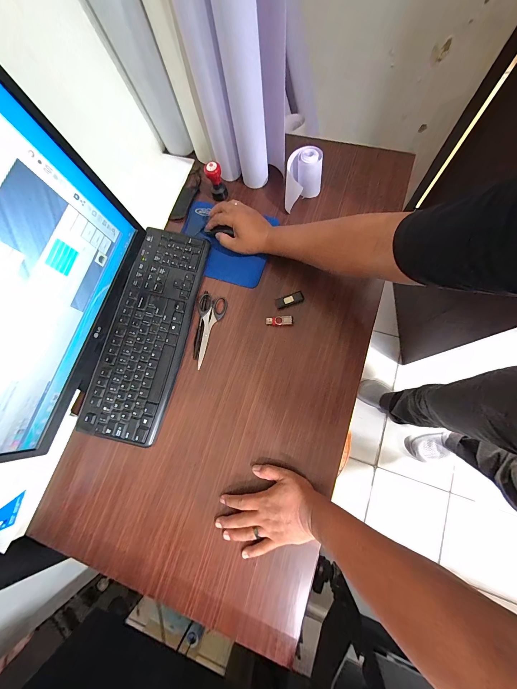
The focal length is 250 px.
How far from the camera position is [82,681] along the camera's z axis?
49.7 cm

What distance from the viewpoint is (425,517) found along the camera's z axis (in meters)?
1.065

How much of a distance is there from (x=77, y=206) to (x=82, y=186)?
1.18 inches

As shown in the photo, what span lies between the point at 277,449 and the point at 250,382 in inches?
5.15

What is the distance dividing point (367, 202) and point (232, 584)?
89.4 cm

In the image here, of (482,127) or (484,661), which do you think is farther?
(482,127)

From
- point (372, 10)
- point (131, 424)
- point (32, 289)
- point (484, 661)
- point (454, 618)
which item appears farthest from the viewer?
point (372, 10)

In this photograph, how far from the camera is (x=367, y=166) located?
611 mm

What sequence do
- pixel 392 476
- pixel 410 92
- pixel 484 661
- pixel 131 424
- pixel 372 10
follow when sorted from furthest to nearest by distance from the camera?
1. pixel 392 476
2. pixel 410 92
3. pixel 372 10
4. pixel 131 424
5. pixel 484 661

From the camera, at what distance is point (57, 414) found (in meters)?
0.433

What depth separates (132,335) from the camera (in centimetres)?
50.8

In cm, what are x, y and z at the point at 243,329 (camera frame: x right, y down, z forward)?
(-3.0, -3.0, 51.0)

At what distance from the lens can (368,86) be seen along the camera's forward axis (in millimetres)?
792

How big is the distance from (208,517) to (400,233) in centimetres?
53.9

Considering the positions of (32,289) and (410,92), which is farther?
(410,92)

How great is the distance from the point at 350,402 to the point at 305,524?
0.717 feet

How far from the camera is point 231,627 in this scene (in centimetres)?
40.4

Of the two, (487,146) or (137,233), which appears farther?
(487,146)

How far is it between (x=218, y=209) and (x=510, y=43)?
765 millimetres

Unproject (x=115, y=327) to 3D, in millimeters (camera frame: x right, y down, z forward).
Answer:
(-289, -34, 512)

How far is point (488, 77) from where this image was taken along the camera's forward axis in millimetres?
632

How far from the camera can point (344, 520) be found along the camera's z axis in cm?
34.9

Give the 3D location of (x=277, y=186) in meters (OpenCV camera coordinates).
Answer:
(0.047, -0.394, 0.629)
